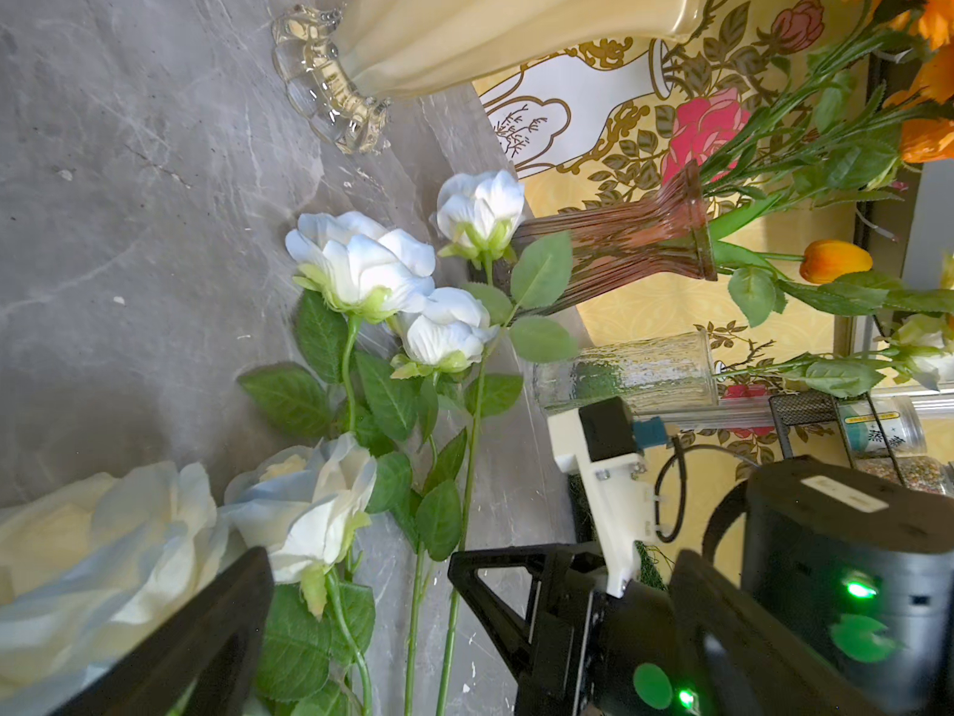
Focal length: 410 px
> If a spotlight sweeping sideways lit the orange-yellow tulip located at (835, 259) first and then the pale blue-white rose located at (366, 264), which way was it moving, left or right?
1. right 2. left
2
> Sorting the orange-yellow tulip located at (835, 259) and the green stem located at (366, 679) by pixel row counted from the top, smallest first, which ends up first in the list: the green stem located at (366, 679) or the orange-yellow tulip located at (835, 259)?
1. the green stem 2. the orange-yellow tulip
2
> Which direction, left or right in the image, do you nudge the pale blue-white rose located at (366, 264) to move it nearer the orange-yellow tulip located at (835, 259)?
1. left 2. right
2
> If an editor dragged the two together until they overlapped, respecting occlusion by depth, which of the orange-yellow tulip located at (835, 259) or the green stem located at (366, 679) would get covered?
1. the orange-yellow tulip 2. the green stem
1
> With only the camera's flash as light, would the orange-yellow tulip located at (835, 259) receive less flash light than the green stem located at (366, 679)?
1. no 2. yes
2
